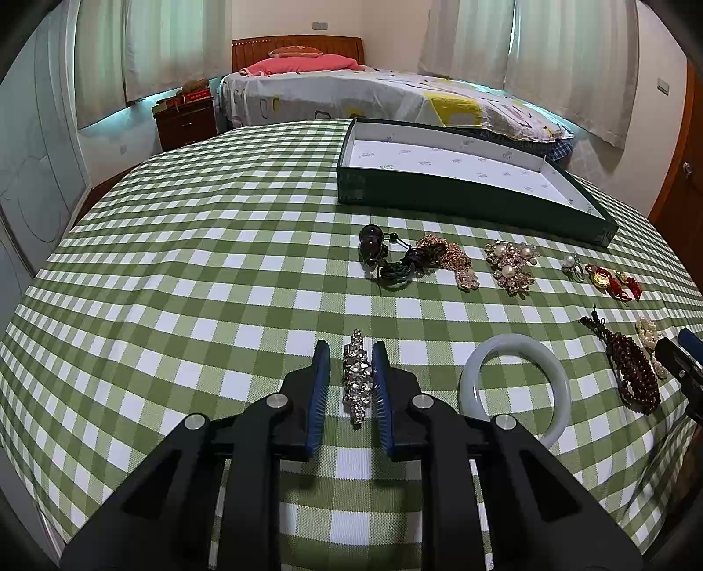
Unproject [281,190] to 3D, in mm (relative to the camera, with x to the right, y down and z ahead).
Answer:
(-68, -91, 247)

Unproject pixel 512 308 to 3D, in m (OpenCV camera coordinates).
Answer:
(0.105, 0.016, 0.154)

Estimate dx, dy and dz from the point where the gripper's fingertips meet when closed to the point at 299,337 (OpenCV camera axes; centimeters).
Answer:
(-2.7, -0.7, 0.7)

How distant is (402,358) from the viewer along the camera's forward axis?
0.428ft

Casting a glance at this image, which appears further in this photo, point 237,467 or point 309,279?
point 309,279

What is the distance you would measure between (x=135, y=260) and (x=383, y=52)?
285.8 centimetres

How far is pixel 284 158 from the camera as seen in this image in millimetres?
308

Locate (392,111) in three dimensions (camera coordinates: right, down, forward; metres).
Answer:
(0.099, -0.418, 0.556)

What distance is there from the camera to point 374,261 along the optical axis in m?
0.165

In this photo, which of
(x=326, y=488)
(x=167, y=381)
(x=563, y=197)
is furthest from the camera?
(x=563, y=197)

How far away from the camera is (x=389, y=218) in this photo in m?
0.215

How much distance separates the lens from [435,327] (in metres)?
0.144

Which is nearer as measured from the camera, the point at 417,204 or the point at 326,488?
the point at 326,488

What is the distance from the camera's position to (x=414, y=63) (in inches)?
68.34

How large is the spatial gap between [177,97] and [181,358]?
84.12 inches

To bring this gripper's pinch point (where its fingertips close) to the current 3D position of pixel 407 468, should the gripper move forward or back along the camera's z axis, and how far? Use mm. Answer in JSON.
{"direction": "back", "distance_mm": 39}

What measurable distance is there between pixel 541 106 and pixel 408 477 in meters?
1.945

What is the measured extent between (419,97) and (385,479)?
0.649 m

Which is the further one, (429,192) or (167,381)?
(429,192)

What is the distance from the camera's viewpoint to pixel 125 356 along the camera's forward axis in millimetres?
115

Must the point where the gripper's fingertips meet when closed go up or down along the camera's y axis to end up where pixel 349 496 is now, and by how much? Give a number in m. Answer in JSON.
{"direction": "down", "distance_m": 0.050}

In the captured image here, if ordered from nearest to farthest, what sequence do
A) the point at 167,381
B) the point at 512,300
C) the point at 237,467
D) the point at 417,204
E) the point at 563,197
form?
1. the point at 237,467
2. the point at 167,381
3. the point at 512,300
4. the point at 417,204
5. the point at 563,197

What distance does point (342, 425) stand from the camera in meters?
0.106

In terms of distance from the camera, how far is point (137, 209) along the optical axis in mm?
234

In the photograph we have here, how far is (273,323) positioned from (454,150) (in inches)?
14.73

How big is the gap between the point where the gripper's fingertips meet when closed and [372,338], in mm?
15

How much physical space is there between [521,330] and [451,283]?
56mm
